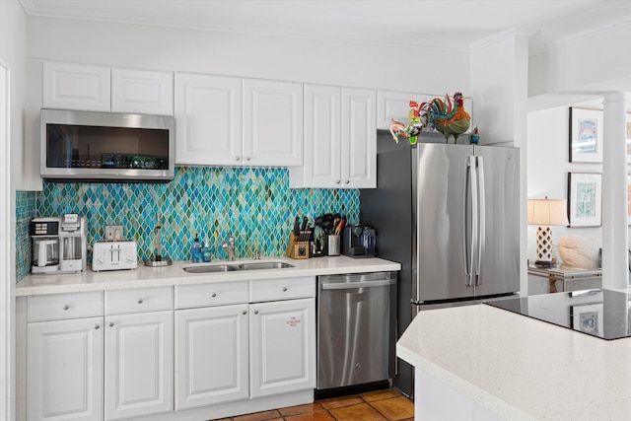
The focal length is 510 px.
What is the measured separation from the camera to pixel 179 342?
2.96 metres

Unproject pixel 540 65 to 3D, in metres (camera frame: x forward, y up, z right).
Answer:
(4.01, 1.14, 1.77)

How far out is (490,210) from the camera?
3496 mm

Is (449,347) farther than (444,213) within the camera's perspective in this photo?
No

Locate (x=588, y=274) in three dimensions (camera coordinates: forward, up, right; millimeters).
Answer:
(4824, -606, 2576)

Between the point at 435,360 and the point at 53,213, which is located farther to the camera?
the point at 53,213

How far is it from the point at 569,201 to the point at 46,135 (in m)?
5.05

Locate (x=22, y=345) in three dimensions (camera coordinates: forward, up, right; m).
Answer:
(2.67, -0.71, -1.53)

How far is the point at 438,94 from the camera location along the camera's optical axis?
3.91 meters

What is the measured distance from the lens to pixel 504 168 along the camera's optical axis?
11.6ft

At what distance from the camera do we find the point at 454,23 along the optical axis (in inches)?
136

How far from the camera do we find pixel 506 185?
3549 mm

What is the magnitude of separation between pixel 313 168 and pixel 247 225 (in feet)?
2.16

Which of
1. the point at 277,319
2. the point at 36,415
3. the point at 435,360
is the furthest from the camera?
the point at 277,319

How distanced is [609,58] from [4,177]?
3.79 metres

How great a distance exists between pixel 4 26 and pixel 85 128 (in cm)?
68

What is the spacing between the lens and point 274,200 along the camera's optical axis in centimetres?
384

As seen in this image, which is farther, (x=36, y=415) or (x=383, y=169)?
(x=383, y=169)

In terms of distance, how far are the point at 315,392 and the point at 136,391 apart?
3.74 ft

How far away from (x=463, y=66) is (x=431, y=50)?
0.32 metres

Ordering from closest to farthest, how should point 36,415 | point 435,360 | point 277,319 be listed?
point 435,360 → point 36,415 → point 277,319

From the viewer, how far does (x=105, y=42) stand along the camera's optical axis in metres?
3.13

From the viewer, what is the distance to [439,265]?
3.36 m
